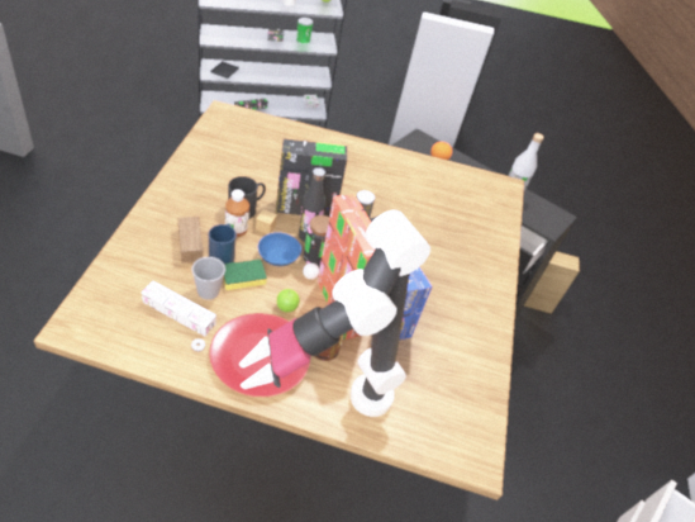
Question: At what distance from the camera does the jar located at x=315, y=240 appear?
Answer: 5.3 ft

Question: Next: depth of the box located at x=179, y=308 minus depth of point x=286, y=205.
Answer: -1.1 ft

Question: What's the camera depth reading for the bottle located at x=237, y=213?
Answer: 5.4 ft

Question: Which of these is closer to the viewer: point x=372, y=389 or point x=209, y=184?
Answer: point x=372, y=389

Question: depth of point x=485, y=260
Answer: 5.9 ft

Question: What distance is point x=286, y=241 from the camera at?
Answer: 5.6 ft

